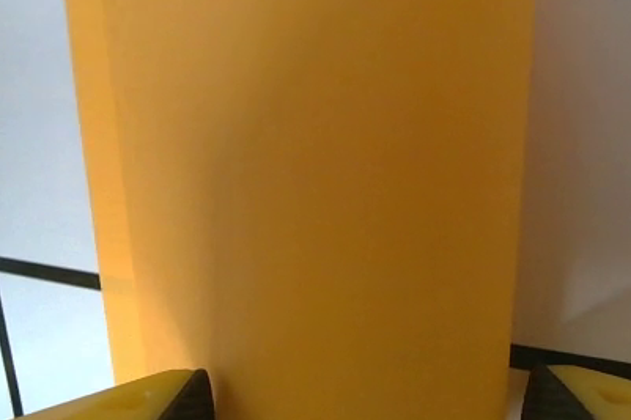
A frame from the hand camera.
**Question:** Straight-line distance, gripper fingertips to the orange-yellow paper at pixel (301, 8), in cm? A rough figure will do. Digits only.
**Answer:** 6

